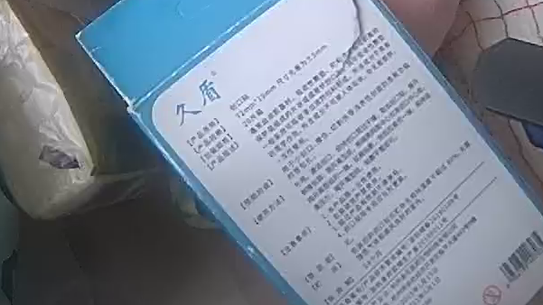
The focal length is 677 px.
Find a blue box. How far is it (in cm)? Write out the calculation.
Location: (325, 140)
Edge pixels: (232, 238), (438, 68)
Span in pixels = sqrt((438 - 232)^2 + (238 - 68)^2) = 267 px
Physical span ≈ 7.0 cm
Distance = focal length * physical span / span in pixels = 677 * 7.0 / 267 = 17.7 cm
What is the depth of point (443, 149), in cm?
17.9
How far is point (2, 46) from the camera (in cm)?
14.1
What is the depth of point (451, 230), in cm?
17.9
